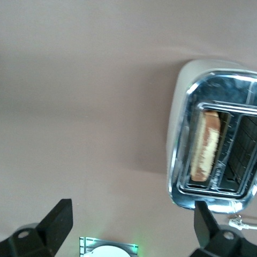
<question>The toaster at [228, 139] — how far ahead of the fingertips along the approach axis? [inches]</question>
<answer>5.9 in.</answer>
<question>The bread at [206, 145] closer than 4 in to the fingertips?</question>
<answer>No.</answer>
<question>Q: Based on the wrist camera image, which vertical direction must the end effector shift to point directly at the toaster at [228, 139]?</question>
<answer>Up.</answer>
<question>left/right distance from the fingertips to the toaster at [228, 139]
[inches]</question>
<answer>Right: 5.2 in.</answer>
